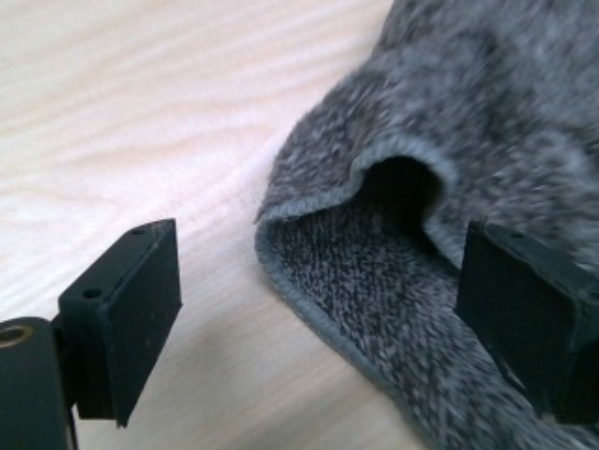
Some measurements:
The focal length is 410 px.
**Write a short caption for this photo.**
Gripper above a rumpled grey cloth

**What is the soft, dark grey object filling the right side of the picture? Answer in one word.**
Cloth

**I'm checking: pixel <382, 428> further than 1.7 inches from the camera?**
yes

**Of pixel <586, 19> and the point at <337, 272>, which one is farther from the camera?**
pixel <586, 19>

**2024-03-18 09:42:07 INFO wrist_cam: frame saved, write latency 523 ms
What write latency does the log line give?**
The log line gives a write latency of 523 ms.

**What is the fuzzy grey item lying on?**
A light wooden surface

